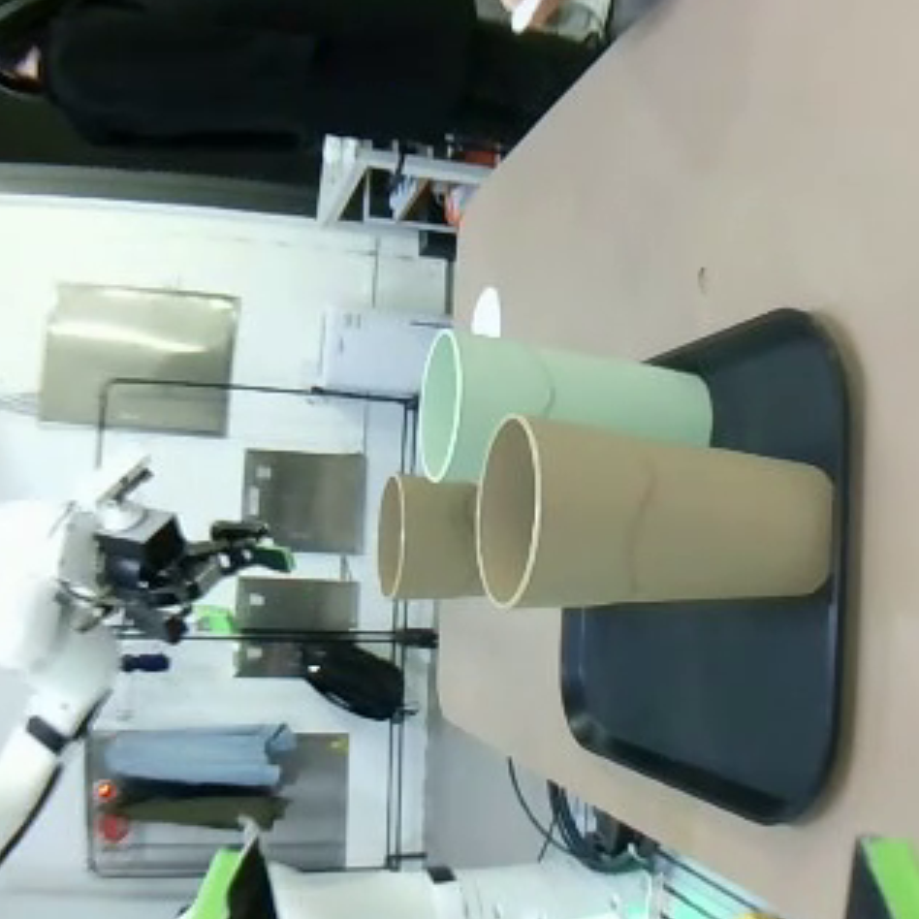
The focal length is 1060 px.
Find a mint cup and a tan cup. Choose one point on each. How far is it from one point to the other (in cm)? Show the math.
Mint cup: pixel (481, 385), depth ≈ 54.5 cm
Tan cup: pixel (588, 516), depth ≈ 43.1 cm
Difference across the image ≈ 9.1 cm
Depth difference = 54.5 - 43.1 = 11.4 cm
Total distance = √(difference across the image² + depth difference²) = √(9.1² + 11.4²) = 14.6 cm
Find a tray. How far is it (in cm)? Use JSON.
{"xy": [719, 699], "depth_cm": 59.4}
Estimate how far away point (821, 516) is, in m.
0.486
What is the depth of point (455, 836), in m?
4.119
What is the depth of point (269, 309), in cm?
417.3
